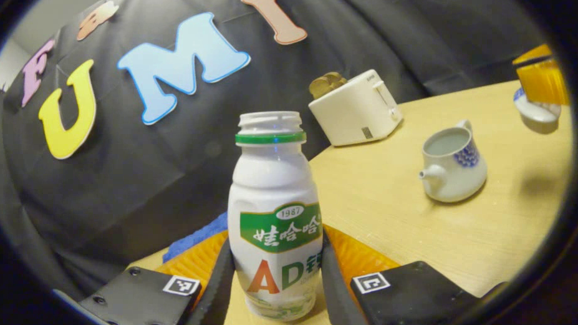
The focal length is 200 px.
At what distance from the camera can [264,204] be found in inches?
3.60

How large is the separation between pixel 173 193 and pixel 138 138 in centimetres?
20.9

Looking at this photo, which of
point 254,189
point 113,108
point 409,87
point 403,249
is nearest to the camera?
point 254,189

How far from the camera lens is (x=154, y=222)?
1.685 ft

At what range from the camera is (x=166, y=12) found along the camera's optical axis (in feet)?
1.34

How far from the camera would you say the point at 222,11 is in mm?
480

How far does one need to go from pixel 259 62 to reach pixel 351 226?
0.56m

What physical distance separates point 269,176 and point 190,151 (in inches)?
19.70

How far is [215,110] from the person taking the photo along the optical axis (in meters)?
0.52

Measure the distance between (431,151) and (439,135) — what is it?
0.03 m

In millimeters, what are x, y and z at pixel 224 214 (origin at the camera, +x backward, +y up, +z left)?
(-511, -164, 172)

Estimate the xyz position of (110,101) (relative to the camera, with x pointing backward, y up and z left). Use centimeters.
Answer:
(-40.4, 19.3, 54.7)

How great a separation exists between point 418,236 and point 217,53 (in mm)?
664

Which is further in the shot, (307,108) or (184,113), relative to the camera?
(307,108)

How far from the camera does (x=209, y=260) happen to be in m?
0.09

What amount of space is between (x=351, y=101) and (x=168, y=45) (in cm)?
57.9

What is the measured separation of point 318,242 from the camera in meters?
0.11

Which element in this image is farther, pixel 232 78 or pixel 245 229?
pixel 232 78

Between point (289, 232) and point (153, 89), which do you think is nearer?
point (289, 232)

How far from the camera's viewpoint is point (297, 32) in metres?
0.59

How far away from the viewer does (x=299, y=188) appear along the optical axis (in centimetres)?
9.8

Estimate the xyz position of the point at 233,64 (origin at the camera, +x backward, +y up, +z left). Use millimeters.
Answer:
(-515, 326, 163)

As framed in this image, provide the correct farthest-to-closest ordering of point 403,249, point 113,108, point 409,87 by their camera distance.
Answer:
1. point 409,87
2. point 113,108
3. point 403,249
